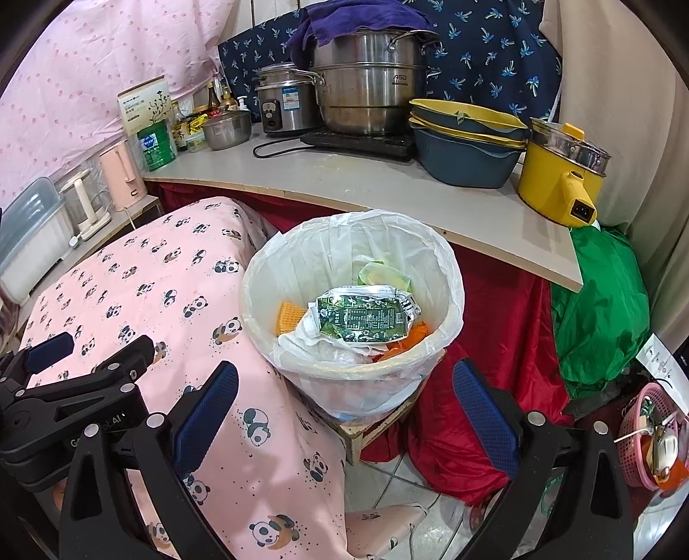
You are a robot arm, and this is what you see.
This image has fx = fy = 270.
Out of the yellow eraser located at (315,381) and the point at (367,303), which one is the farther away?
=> I can't tell, because I don't see any yellow eraser.
Measure the straight-line distance from the green foil snack packet located at (366,318) to the point at (247,275). Use inches.
=> Around 6.1 inches.
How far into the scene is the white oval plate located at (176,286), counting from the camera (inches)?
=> No white oval plate in view, so I can't say.
The point at (541,272) from the point at (549,135), distance (inches)?
=> Estimated: 10.0 inches.
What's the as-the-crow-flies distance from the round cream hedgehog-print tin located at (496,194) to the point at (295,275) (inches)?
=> I don't see the round cream hedgehog-print tin anywhere in the frame.
How far off is the long kitchen counter located at (387,185) from whoever took this picture (inches)?
=> Depth: 17.2 inches.
What's the camera depth reading for the point at (457,433) (inches)?
=> Approximately 23.4 inches.
Give a pixel on a thin white bag, and its distance along the optical axis in inches.
=> (302,258), 15.5 inches
Give a pixel on an orange wrapper, and its distance along the optical axis in inches.
=> (287,317), 15.0 inches
